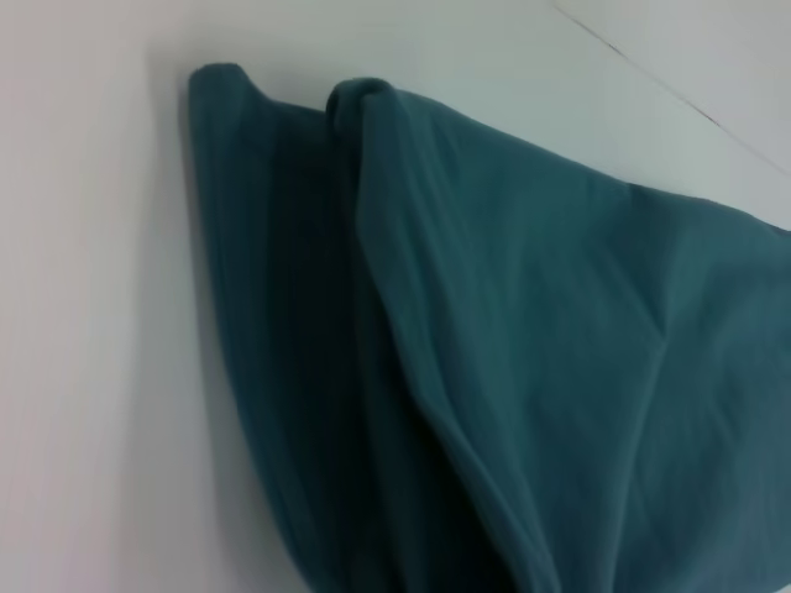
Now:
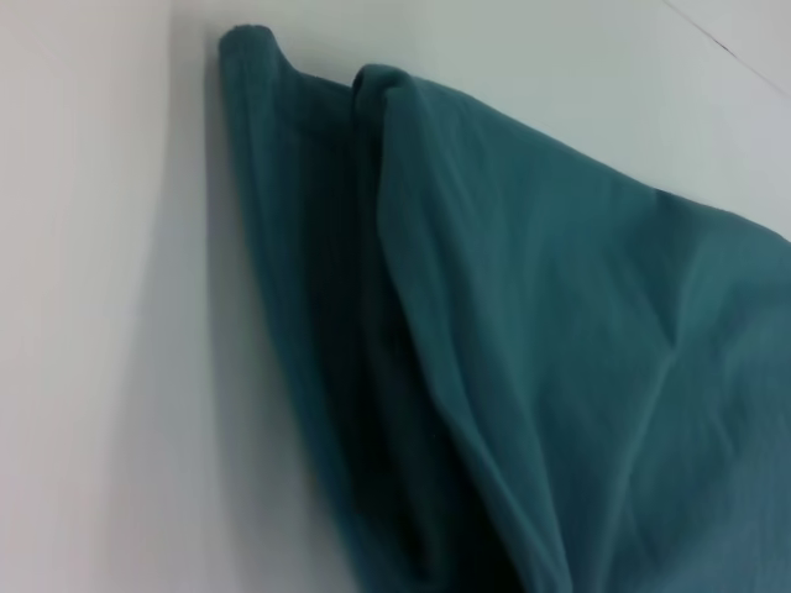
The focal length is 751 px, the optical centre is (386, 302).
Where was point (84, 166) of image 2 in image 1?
[29, 250]
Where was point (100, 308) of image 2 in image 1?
[39, 406]
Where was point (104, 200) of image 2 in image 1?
[50, 287]
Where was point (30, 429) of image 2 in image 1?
out of view
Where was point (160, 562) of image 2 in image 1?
out of view
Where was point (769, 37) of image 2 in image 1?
[756, 108]
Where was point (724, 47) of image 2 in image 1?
[712, 119]
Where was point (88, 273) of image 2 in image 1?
[27, 368]
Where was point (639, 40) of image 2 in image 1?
[625, 113]
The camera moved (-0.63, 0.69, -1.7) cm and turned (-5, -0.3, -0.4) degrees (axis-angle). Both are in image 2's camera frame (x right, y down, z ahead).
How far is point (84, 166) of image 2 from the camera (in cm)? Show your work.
Same point in image 1: (29, 250)
Lens distortion: small
With the camera's turn undone = (29, 250) rotated by (5, 0.3, 0.4) degrees = (31, 181)
Shift in x = 31 - 84 = -53 px
Pixels from centre = 31 - 386 = -355 px
Depth = (focal length * move right - pixels from centre * move ahead) / shift = (751 * (-0.63) - (-355) * (-1.7)) / (-53) = (-473.13 - 603.5) / (-53) = -1076.63 / (-53) = 20.3 cm
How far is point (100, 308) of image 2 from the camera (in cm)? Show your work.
Same point in image 1: (39, 406)
Lens distortion: small
With the camera's turn undone = (39, 406) rotated by (5, 0.3, 0.4) degrees = (46, 337)
Shift in x = 46 - 100 = -54 px
Pixels from centre = 46 - 386 = -340 px
Depth = (focal length * move right - pixels from centre * move ahead) / shift = (751 * (-0.63) - (-340) * (-1.7)) / (-54) = (-473.13 - 578) / (-54) = -1051.13 / (-54) = 19.5 cm
